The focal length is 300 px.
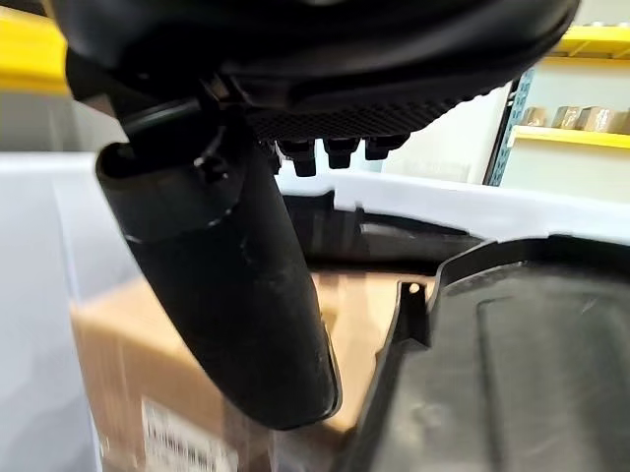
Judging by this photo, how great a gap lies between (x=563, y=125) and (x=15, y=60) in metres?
1.343

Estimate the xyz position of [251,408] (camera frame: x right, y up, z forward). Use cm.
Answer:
(-1.7, -4.4, 8.1)

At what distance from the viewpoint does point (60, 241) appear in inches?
7.99

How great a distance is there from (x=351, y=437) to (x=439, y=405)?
4.5cm

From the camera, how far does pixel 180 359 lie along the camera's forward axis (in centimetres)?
13.8

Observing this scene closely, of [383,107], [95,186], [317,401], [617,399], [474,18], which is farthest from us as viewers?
[95,186]

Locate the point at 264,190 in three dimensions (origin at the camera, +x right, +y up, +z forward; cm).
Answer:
(-1.1, 1.2, 6.6)

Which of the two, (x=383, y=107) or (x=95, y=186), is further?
(x=95, y=186)

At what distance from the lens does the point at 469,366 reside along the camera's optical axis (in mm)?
151

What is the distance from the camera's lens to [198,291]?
63 mm

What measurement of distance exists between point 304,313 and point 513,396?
12.0 centimetres

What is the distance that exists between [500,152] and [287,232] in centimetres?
129.6

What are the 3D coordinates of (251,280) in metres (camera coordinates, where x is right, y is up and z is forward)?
(-0.014, -0.008, 0.066)

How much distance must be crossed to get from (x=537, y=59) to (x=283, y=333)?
74 mm

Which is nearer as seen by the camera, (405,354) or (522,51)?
(522,51)

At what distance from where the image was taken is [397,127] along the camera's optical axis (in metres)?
0.072

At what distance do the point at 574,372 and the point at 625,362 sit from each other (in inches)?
0.91

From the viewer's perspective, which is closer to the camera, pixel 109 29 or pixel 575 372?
pixel 109 29

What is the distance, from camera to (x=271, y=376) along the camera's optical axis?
78 millimetres

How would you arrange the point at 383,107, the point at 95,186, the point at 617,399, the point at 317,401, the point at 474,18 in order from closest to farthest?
the point at 474,18
the point at 383,107
the point at 317,401
the point at 617,399
the point at 95,186

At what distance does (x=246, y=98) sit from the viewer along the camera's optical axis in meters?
0.061

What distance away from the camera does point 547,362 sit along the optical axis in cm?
15.3

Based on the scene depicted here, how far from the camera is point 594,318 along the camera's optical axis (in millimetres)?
181
